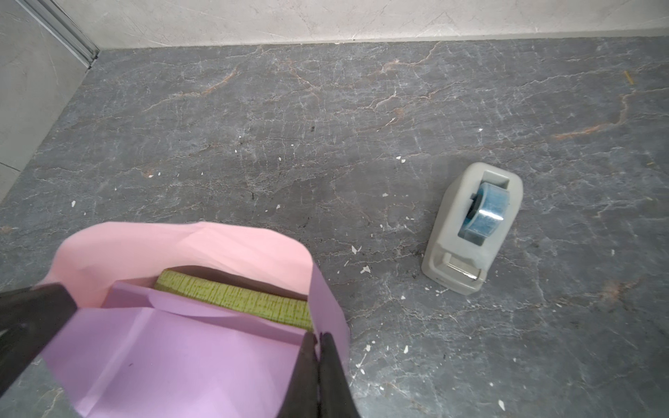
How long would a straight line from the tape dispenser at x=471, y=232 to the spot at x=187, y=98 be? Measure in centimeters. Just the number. 46.7
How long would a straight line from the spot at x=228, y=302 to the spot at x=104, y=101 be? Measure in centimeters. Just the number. 52.3
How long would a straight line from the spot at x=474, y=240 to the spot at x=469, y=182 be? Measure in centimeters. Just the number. 5.3
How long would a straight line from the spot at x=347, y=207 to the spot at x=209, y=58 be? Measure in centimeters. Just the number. 38.9
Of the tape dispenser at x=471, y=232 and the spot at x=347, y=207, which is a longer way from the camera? spot at x=347, y=207
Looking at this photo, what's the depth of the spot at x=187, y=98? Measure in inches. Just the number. 16.2
